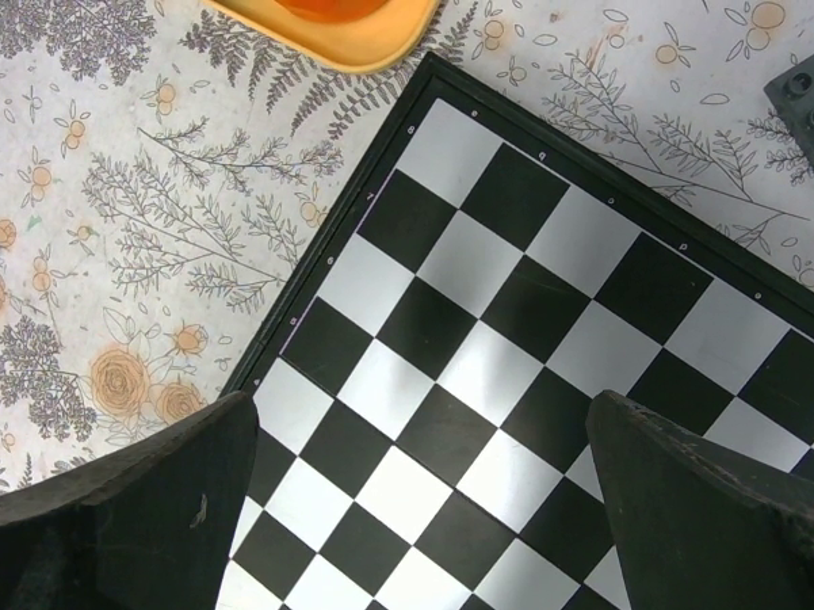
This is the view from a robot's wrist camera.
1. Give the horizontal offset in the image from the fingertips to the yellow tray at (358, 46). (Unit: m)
0.032 m left
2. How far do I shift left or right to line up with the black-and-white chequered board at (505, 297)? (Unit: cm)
3.7 cm right
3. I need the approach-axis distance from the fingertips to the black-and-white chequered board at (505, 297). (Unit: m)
0.098 m
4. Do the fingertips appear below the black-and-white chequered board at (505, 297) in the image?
yes
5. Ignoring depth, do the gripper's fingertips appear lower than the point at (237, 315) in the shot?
yes
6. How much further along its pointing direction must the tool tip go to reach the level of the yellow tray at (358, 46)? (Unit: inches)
8.2 in
